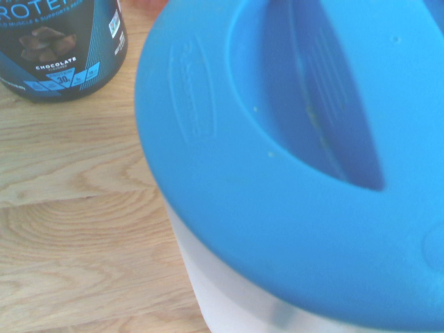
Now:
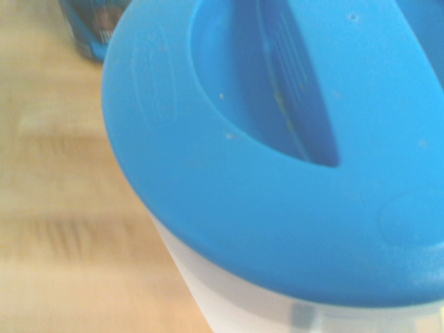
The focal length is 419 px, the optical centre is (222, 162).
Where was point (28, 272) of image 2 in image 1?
out of view
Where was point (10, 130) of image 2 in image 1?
out of view
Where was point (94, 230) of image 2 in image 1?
out of view
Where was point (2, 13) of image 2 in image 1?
out of view
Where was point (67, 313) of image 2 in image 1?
out of view
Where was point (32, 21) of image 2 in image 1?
out of view
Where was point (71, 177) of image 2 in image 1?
[43, 298]
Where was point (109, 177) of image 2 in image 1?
[100, 285]
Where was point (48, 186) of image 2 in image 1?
[13, 320]
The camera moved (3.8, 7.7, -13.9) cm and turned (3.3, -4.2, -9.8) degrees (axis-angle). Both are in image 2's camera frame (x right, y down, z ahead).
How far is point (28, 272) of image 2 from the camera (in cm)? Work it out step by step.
Match in image 1: out of view, so can't triangulate
Depth by eye ≈ 39.2 cm
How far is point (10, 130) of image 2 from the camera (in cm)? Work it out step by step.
Match in image 1: out of view, so can't triangulate
Depth by eye ≈ 47.2 cm
